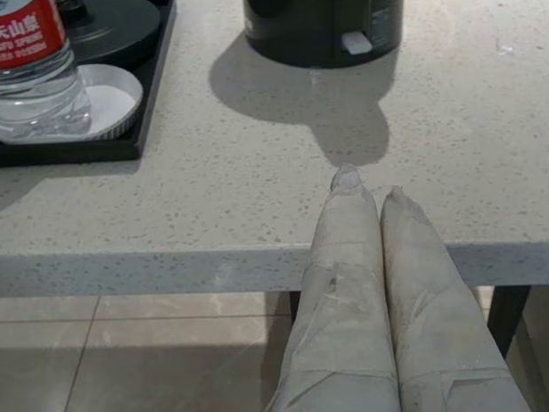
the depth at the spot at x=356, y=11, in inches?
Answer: 15.9 in
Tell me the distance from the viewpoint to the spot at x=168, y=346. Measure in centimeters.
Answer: 129.2 cm
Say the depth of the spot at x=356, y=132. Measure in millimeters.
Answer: 358 mm
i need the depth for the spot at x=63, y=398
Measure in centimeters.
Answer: 122.4 cm
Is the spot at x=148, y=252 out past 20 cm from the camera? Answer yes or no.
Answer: yes
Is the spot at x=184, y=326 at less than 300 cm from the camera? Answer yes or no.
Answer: yes
